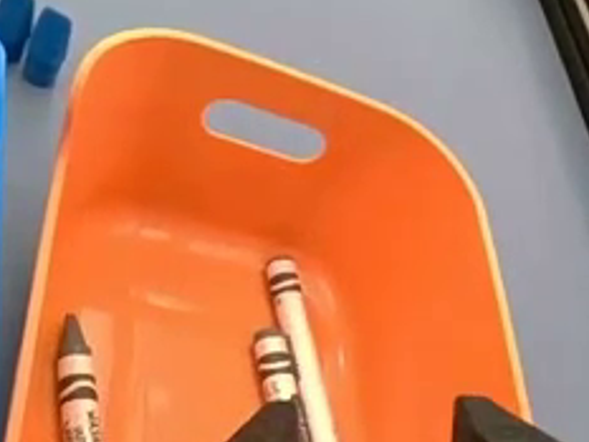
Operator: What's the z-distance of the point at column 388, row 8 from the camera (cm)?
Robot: 37.3 centimeters
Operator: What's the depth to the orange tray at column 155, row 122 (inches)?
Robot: 8.2 inches
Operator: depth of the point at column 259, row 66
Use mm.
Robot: 204 millimeters
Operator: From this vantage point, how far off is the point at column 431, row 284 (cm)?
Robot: 21.3 centimeters
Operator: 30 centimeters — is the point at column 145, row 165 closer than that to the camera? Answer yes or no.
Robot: Yes
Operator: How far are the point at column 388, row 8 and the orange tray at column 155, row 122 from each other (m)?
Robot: 0.194 meters
